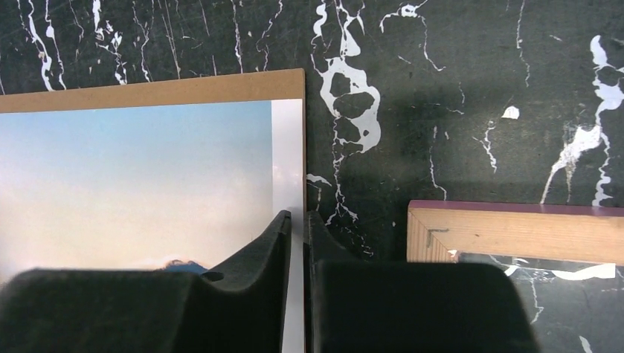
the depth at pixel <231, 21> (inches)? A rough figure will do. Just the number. 6
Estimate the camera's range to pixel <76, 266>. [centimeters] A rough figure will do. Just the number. 21
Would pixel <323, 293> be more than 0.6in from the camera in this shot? Yes.
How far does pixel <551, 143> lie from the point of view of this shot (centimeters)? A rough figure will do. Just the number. 12
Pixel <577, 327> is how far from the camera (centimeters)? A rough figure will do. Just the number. 12
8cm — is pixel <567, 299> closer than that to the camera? No.
